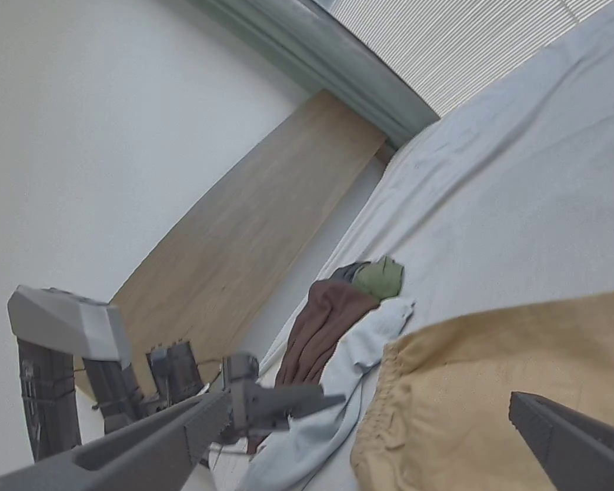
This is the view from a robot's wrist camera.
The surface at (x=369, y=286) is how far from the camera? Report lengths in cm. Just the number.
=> 54.2
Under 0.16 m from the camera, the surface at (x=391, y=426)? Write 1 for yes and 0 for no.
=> 0
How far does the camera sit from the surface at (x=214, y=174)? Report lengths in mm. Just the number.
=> 1150
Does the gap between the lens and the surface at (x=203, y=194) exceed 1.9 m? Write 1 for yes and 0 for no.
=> 0
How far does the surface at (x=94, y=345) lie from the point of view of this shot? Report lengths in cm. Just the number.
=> 32.5
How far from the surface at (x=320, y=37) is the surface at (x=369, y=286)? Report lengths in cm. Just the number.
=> 109.9
